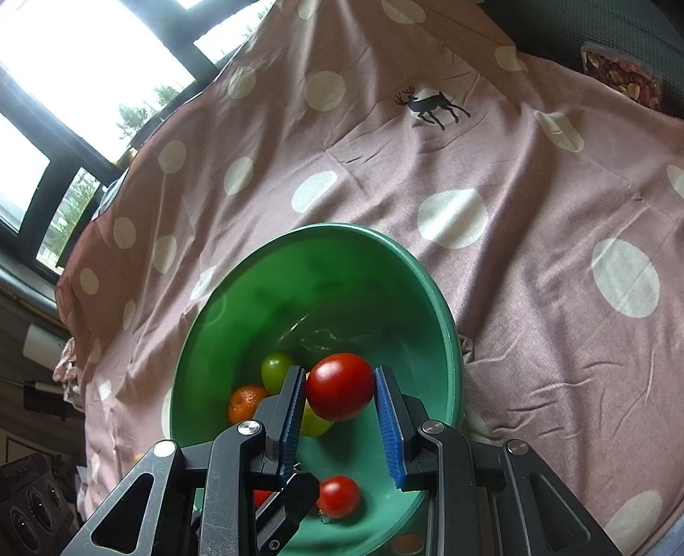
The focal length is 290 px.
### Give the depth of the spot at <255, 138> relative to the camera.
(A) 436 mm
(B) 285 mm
(A)

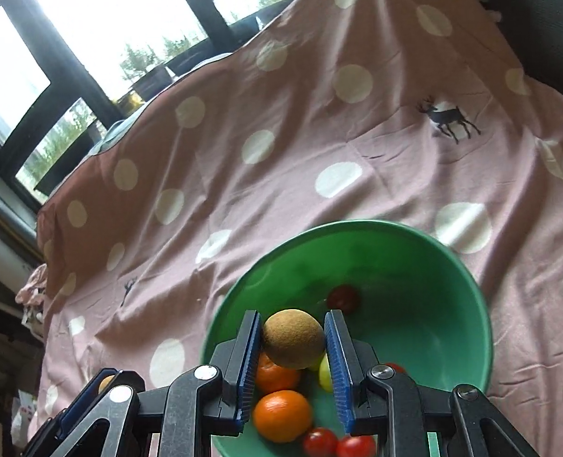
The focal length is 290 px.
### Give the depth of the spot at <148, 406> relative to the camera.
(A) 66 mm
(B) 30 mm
(A)

